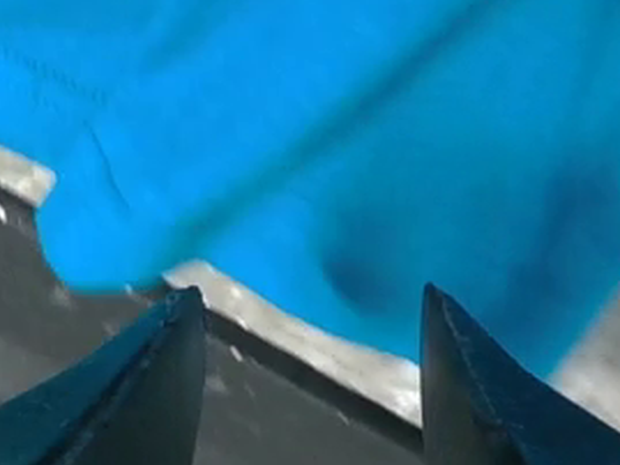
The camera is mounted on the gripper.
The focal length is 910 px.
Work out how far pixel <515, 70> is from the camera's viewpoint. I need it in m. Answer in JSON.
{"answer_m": 0.146}
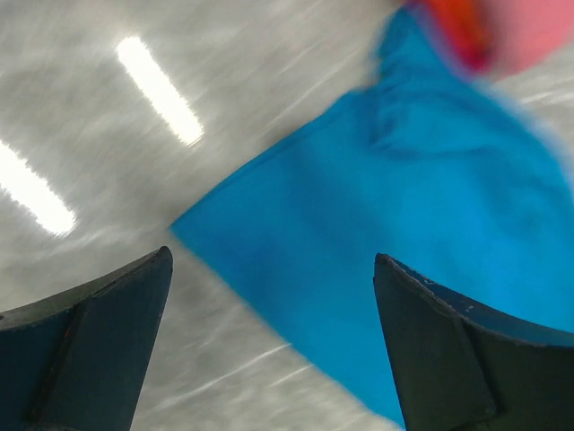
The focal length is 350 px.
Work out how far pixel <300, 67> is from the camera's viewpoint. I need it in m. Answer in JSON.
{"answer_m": 0.243}
